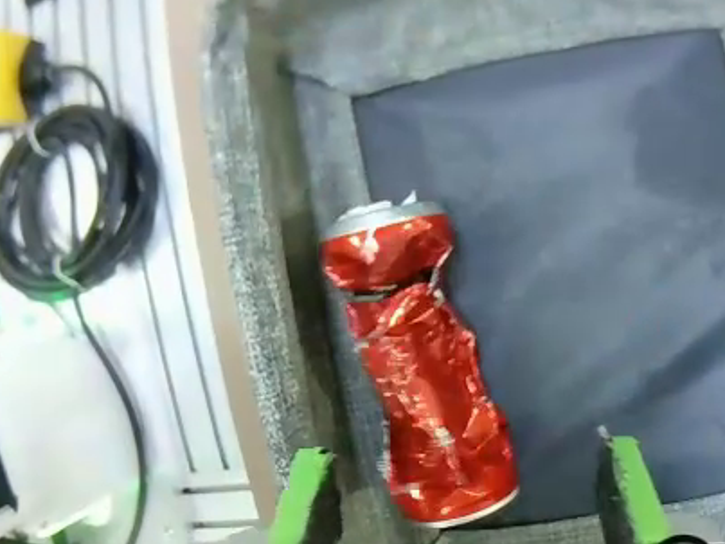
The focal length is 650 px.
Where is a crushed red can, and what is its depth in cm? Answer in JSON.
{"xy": [385, 251], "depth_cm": 22.7}
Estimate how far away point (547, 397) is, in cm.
27.9
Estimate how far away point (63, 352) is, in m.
0.423
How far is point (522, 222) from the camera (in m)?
0.271
